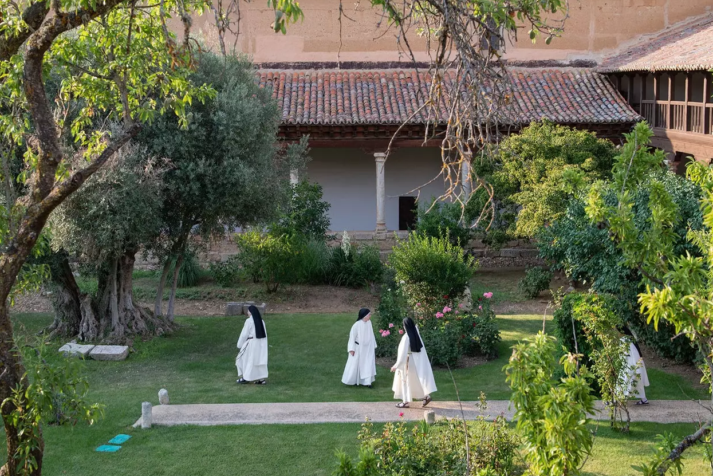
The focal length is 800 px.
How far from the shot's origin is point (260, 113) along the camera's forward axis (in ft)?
44.8

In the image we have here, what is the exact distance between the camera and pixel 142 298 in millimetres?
17661

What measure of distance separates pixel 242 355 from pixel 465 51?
8.61 meters

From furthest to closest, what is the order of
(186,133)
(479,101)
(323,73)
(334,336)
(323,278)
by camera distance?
(323,73) → (323,278) → (334,336) → (186,133) → (479,101)

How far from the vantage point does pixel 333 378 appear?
12245 mm

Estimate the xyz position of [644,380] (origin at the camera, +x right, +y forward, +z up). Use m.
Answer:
(3.85, 10.75, -1.90)

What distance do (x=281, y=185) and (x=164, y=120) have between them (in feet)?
9.15

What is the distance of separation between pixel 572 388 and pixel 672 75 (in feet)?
62.6

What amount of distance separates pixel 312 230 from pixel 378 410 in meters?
9.76

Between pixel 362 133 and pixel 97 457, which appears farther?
pixel 362 133

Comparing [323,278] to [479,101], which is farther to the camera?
[323,278]

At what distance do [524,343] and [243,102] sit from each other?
10474mm

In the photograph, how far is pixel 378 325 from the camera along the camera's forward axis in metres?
14.5

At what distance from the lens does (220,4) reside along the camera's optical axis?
4.23m

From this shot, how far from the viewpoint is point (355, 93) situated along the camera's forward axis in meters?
22.4

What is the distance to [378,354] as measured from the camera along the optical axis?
13545 millimetres

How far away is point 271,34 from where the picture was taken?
23813 mm

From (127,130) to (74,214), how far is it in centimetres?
794

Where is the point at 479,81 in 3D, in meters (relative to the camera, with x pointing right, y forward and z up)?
(0.61, 3.99, 0.78)

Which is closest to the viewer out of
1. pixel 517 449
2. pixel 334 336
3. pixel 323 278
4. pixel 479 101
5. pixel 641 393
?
pixel 479 101

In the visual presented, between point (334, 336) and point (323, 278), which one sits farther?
point (323, 278)

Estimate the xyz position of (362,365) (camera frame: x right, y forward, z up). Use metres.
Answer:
(0.08, 11.75, -1.85)

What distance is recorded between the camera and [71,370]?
436 centimetres
